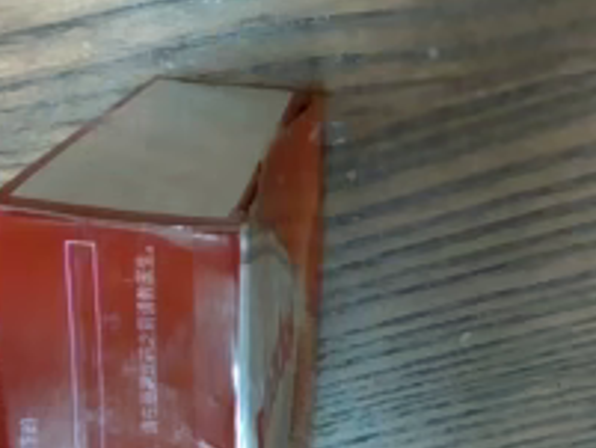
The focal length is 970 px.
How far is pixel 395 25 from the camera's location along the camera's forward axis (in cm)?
16.0

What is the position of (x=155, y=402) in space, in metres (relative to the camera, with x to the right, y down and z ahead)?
(-0.013, 0.016, 0.090)

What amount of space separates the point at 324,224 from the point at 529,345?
45 millimetres

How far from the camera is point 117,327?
8.8cm

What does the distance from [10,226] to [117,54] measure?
8.4cm

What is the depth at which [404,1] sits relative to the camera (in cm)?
15.9

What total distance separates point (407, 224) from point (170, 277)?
90 millimetres

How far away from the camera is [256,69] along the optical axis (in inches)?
6.48

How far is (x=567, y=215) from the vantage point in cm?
16.8

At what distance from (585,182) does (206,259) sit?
0.327 feet

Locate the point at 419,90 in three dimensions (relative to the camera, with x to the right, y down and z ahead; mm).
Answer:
(21, -23, 163)

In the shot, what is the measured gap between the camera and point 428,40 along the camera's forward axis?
160 mm

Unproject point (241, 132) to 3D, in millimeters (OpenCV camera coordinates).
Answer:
(-7, -12, 126)

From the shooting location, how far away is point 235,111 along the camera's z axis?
140mm

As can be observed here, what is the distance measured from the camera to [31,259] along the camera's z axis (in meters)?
0.087

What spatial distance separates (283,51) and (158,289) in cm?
8.5

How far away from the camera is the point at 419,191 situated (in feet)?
0.554

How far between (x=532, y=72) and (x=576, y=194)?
0.92 inches
